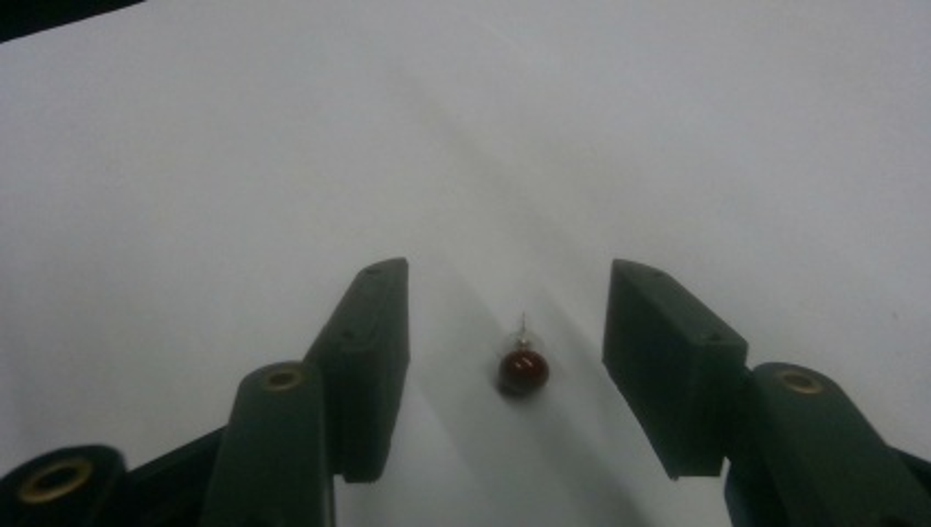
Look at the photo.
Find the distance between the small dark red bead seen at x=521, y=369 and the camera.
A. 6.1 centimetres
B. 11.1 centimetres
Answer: B
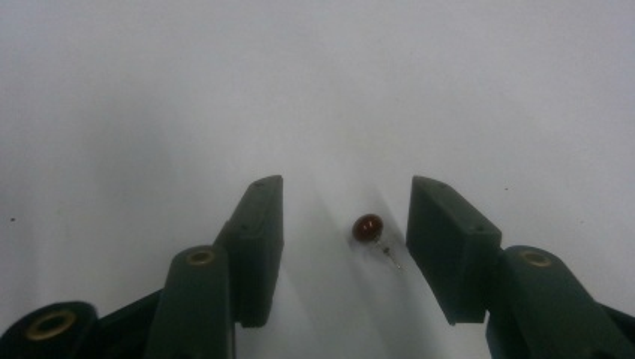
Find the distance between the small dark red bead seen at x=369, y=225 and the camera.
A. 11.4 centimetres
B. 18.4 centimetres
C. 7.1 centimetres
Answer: A
